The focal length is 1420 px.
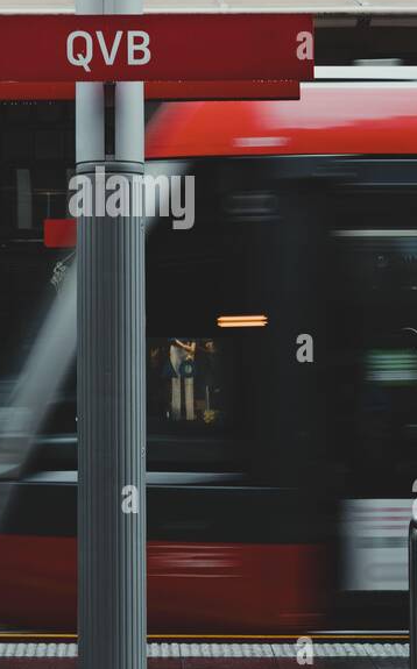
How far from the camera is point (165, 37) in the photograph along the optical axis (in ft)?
19.0

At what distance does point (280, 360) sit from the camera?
27.3 feet

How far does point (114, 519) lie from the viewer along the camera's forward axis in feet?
20.1

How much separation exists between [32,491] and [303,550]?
5.24 feet

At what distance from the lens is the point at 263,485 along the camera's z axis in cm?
823

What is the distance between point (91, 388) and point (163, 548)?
2.31 m

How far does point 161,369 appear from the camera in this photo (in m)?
8.30

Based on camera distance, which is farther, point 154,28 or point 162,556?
point 162,556

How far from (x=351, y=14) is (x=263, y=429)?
6369mm

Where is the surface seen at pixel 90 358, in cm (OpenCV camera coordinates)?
(-52, 11, 617)

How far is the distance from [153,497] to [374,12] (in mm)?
6738

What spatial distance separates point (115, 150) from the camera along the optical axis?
243 inches

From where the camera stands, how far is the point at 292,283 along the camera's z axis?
8.35 meters

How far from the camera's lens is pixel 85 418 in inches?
243

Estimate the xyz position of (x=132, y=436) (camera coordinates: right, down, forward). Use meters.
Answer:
(-0.33, 0.44, 6.17)

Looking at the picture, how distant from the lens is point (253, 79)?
5.77 m

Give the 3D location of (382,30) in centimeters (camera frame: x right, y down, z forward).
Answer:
(184, -321, 1494)

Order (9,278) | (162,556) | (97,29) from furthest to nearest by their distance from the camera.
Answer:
(9,278) > (162,556) > (97,29)

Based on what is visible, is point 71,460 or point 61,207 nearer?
point 71,460

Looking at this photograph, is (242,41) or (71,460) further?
(71,460)

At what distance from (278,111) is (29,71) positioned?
2.99 metres

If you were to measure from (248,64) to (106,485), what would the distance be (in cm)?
189

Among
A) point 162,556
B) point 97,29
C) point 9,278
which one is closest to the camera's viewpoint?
point 97,29
